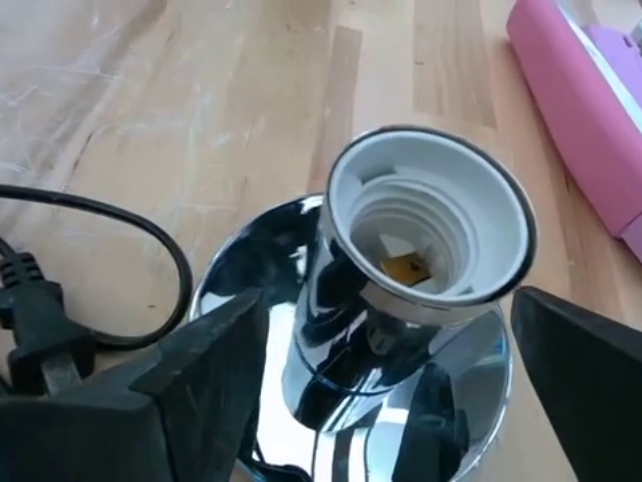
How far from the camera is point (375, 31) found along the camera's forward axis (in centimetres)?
23.9

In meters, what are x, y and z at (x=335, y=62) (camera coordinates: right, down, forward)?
(0.007, -0.091, 0.220)

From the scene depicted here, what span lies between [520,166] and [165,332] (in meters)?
0.167

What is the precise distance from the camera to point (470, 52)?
24.1 centimetres

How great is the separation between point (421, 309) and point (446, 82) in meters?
0.182

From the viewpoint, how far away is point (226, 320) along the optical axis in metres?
0.087

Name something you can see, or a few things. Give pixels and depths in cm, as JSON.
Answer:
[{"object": "silvery socket", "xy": [424, 268], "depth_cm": 10.1}]

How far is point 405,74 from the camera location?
0.223m

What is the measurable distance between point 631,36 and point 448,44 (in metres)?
0.105

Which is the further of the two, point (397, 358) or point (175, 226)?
point (175, 226)

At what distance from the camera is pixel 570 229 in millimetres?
182

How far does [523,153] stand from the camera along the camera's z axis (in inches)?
7.99

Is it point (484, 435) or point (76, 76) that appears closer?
point (484, 435)

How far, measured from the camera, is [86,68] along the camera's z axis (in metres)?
0.194

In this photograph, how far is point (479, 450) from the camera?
0.117 metres

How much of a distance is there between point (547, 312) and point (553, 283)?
0.300ft

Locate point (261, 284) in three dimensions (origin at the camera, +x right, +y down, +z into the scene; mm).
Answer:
(-17, 13, 130)

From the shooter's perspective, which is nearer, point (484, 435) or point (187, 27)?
point (484, 435)
